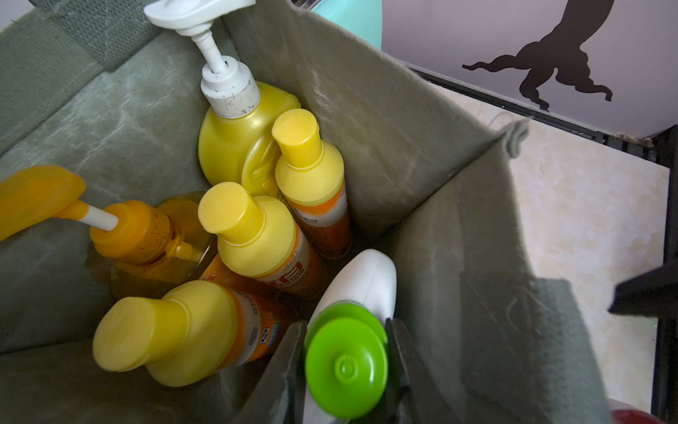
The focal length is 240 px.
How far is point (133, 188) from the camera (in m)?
0.169
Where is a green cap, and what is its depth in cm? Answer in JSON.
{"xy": [344, 343], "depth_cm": 6.8}
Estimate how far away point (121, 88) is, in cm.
14.0
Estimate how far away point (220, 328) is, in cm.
14.0
